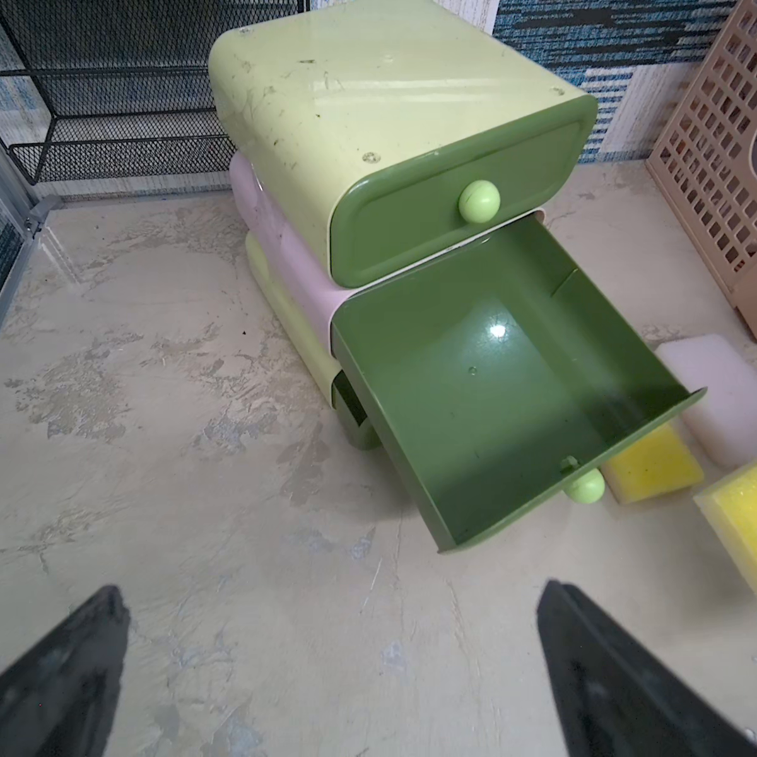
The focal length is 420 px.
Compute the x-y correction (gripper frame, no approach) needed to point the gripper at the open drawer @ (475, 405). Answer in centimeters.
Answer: 9.9 right, 7.5 down
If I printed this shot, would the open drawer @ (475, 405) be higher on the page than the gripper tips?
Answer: yes
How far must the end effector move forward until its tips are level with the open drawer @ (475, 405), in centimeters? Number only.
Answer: 20.3
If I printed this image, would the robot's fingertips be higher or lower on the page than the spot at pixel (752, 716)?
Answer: higher
